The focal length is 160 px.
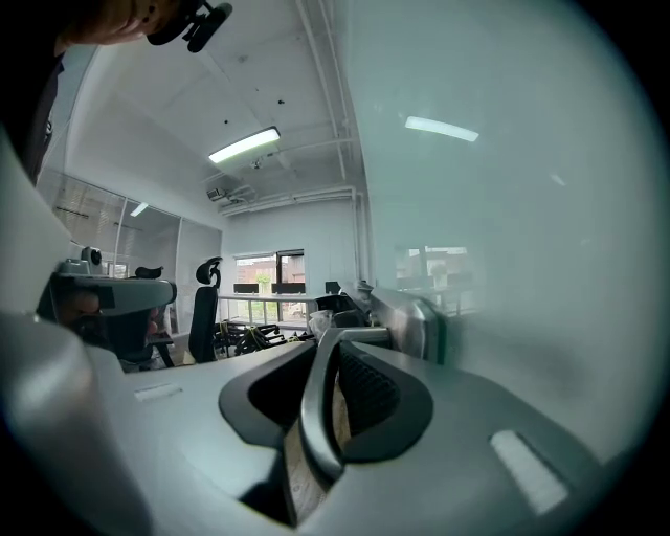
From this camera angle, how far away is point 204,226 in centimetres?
318.7

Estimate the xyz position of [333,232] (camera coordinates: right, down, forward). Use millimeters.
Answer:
(12, -712, 3441)

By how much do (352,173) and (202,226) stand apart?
148.48 inches

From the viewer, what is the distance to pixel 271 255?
3821 millimetres

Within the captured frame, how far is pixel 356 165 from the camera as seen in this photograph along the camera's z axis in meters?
3.130

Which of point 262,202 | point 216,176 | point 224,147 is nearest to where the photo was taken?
point 224,147

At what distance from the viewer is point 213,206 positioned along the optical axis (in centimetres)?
339.4

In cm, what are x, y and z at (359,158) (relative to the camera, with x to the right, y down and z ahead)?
(55.0, -219.7, 288.2)

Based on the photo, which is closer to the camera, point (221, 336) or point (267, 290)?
point (221, 336)

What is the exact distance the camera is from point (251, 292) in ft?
11.677

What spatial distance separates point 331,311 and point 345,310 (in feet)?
0.455

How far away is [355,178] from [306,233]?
67.42 inches

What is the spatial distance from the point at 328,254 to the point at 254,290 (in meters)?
1.952

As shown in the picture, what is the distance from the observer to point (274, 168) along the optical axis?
3.300m

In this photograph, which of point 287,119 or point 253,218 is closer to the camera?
point 287,119

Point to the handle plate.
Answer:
(417, 322)

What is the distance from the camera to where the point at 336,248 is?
339.7cm

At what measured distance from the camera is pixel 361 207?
10.967 feet

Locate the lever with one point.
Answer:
(317, 408)
